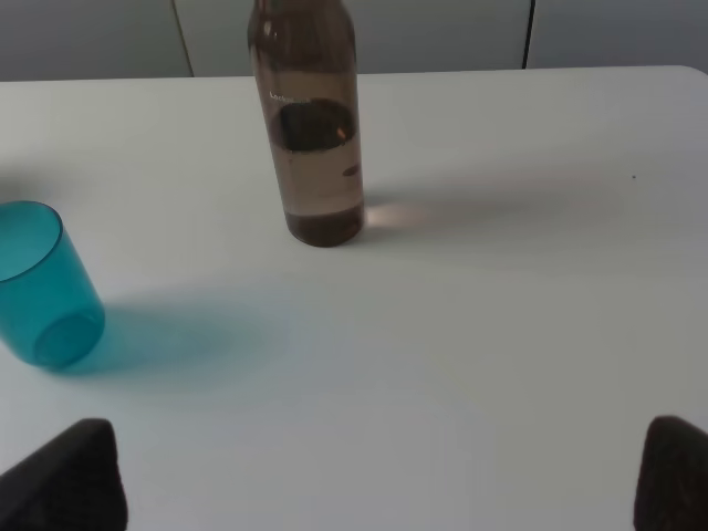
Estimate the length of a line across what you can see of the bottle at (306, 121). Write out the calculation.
True size ≈ 5.3 cm
Endpoints: (267, 124), (358, 119)
Size in pixels = sqrt((358 - 267)^2 + (124 - 119)^2) = 91 px
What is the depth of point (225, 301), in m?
0.418
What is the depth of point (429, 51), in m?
0.733
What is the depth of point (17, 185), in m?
0.520
